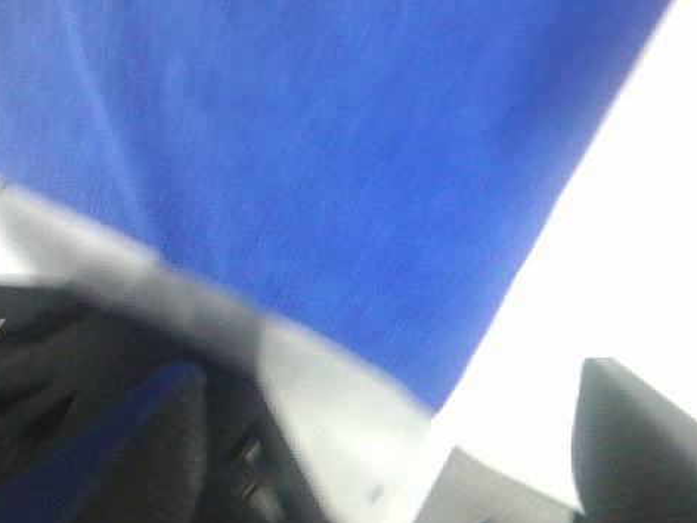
Looking at this photo, what's the depth of the spot at (369, 251) (m)?

0.224

Looking at this photo, what's the depth of the spot at (468, 194) (m)?

0.199

Looking at this photo, what's the depth of the spot at (646, 86) (m)?

0.166

Looking at this photo, what's the depth of the spot at (392, 101) (m)?

0.192

Looking at this photo, what's the depth of the spot at (653, 522) (m)?

0.092

